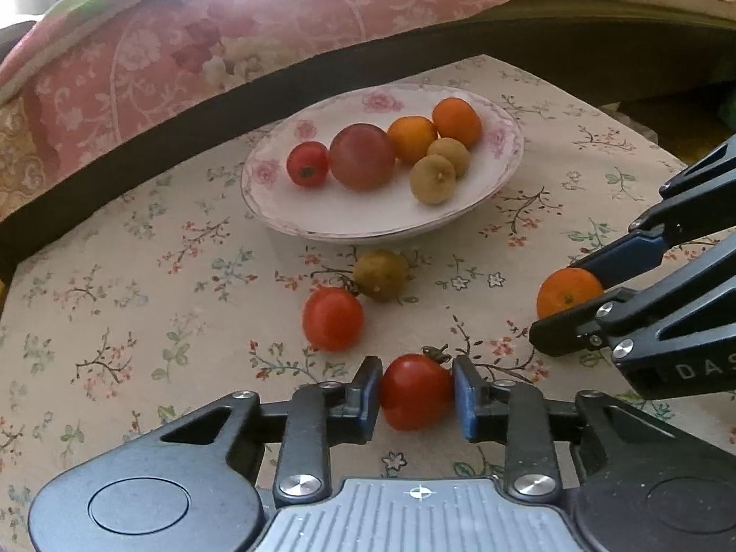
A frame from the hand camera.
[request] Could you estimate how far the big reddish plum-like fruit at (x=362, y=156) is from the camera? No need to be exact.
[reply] About 23 cm
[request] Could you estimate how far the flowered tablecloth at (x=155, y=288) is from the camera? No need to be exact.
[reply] About 22 cm
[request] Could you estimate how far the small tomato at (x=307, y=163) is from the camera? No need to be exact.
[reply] About 24 cm
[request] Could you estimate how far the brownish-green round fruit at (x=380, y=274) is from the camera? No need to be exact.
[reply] About 19 cm
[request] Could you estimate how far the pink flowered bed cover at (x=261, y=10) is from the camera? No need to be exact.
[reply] About 28 cm
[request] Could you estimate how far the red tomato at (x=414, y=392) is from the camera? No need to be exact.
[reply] About 14 cm
